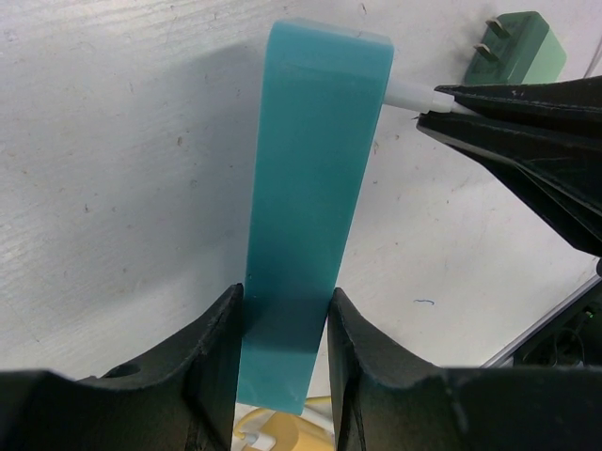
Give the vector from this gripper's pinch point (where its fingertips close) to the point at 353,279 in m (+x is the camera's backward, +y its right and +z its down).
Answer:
(-0.080, 0.037, 0.007)

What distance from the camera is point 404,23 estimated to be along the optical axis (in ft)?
0.580

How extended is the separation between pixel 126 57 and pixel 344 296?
114mm

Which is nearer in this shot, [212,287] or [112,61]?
[112,61]

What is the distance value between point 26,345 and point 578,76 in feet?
1.193

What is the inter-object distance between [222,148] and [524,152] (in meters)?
0.113

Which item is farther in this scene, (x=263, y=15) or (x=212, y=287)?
(x=212, y=287)

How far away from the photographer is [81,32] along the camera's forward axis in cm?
12.1

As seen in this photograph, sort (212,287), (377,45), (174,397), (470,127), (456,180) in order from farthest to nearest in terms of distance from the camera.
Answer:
1. (456,180)
2. (212,287)
3. (470,127)
4. (377,45)
5. (174,397)

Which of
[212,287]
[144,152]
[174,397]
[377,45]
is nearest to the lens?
[174,397]

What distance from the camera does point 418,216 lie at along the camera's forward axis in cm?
23.5

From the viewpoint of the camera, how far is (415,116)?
0.201 m

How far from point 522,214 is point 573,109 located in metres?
0.224

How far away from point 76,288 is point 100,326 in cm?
2.2

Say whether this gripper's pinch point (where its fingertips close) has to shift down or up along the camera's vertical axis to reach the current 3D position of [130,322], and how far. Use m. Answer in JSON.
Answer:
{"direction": "down", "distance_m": 0.019}

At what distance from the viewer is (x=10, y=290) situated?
0.459 feet

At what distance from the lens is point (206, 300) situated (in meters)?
0.184

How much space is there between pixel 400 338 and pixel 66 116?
0.248 m

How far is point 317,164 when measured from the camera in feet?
0.330

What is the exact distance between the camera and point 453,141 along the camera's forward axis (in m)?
0.122

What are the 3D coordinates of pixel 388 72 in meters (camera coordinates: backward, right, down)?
(-0.090, 0.020, -0.038)

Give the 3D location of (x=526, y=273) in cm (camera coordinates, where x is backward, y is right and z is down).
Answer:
(-33.4, 20.1, 4.2)

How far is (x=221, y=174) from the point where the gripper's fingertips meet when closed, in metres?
0.059

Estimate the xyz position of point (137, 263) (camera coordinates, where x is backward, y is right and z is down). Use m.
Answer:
(-0.160, -0.074, 0.015)

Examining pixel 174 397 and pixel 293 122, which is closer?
pixel 174 397

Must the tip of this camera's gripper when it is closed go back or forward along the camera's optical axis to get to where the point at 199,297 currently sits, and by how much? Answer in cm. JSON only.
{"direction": "forward", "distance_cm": 3.3}

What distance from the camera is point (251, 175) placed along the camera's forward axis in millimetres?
169
